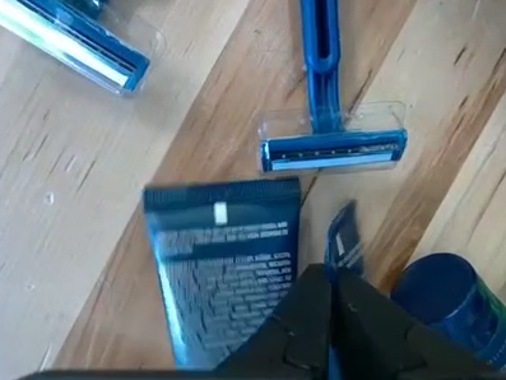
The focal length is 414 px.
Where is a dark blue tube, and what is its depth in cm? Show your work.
Location: (223, 274)
Opposite edges: (158, 279), (296, 269)
Size in the image = sqrt((296 - 158)^2 + (279 - 269)^2) = 138 px
True size ≈ 3.9 cm
Depth = focal length * true size / size in the image = 414 * 3.9 / 138 = 11.7 cm
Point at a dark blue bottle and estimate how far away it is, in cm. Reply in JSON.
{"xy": [469, 320], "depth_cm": 12.3}
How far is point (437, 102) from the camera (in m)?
0.135
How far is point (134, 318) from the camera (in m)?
0.122
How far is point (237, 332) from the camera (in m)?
0.115
